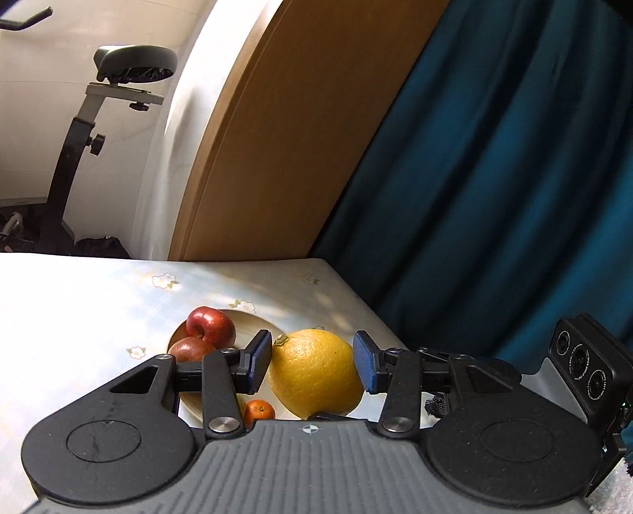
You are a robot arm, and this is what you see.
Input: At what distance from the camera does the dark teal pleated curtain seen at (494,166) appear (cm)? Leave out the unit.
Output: 47
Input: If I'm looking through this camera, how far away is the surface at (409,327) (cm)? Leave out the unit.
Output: 64
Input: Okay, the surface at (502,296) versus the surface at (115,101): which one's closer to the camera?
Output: surface at (502,296)
